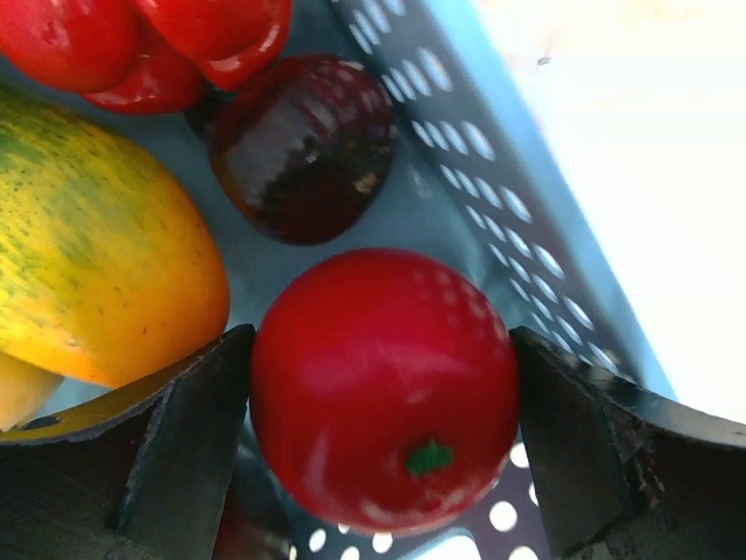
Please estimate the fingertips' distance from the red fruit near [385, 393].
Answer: The gap between the jaw tips and the red fruit near [385, 393] is about 5 cm.
